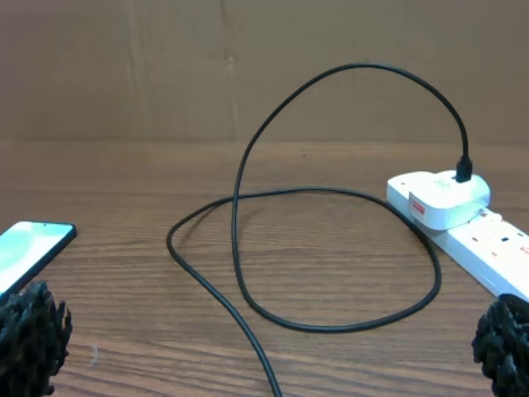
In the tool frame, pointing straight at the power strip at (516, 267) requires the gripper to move down.
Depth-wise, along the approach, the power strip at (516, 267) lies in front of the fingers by 8 inches.
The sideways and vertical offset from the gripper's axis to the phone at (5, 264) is 10 inches left and 7 inches down.
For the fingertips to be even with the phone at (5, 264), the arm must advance 10 inches.
